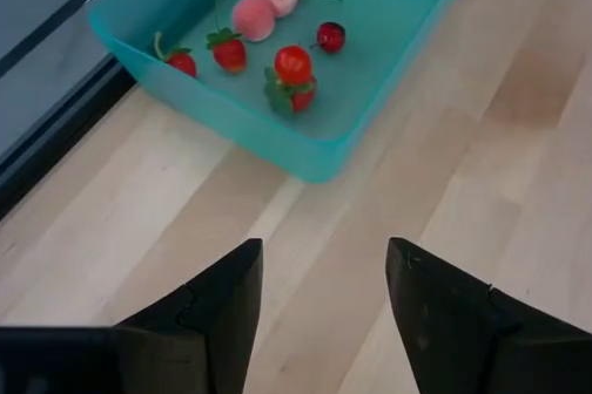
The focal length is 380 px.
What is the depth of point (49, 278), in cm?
23.5
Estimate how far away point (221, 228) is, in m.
0.245
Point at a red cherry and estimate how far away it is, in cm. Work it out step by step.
Pixel: (331, 34)
Edge pixels: (330, 22), (330, 53)
Apparent span = 53 − 22 = 31 px
Real span ≈ 2.3 cm
Distance from the camera = focal length × real span / apparent span = 380 × 2.3 / 31 = 28.2 cm
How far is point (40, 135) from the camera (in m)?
0.264
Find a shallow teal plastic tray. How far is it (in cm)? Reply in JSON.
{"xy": [389, 12], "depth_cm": 31.8}
